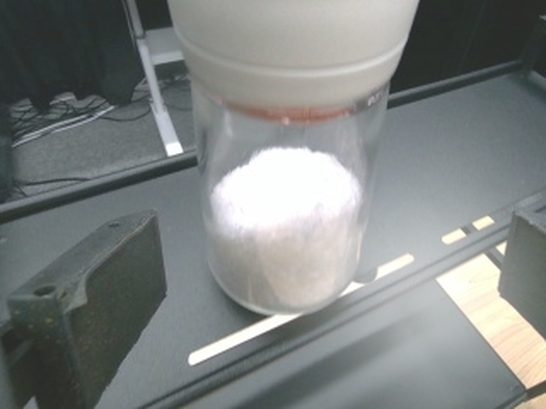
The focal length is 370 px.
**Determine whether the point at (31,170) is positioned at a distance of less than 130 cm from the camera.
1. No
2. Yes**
1

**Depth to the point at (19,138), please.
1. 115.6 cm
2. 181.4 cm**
2

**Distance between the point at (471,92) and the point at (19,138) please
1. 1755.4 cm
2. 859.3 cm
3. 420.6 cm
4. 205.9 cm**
4

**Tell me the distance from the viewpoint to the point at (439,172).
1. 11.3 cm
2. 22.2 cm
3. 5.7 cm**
2

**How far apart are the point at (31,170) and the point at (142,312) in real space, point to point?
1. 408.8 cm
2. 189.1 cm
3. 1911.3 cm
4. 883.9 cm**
2

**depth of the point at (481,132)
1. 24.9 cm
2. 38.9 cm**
1

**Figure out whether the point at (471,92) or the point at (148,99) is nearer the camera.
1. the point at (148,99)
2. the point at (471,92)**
2

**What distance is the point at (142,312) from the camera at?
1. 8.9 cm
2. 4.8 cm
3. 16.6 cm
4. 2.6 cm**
1

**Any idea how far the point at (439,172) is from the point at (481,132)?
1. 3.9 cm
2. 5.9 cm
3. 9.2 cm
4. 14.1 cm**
2

